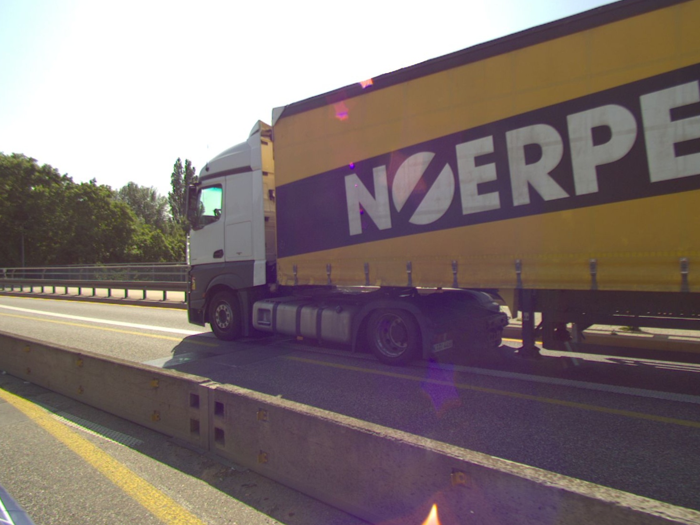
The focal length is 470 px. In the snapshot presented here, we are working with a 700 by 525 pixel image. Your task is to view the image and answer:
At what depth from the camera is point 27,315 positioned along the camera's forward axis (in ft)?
45.0

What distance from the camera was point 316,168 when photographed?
7192mm

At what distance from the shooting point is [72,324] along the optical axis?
447 inches

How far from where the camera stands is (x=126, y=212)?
3737 centimetres

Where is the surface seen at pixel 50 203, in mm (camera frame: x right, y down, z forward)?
(-21304, -4112, 34350)

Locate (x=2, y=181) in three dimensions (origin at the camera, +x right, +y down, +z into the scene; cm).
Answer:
(-2611, -596, 3645)

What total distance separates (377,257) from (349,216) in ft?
6.40

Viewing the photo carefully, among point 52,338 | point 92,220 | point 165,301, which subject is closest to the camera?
point 52,338

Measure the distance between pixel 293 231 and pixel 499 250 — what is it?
11.0ft

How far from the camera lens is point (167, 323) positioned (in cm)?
1106

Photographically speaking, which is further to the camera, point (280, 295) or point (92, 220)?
point (92, 220)

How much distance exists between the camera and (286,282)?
25.1 ft

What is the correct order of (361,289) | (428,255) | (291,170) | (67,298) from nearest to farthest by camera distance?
(428,255), (291,170), (361,289), (67,298)

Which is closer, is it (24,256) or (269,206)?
(269,206)

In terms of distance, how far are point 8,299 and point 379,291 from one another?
19.3 meters

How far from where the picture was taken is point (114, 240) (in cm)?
3546

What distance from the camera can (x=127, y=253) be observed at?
35.5 m

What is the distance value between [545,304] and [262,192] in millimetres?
4713

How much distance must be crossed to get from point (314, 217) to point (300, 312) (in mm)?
1516

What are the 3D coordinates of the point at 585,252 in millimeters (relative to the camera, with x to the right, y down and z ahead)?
(2462, -104, 4845)

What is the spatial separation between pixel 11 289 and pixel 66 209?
8.81 metres

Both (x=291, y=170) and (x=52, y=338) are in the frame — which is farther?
(x=52, y=338)

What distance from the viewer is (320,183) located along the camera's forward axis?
726 centimetres
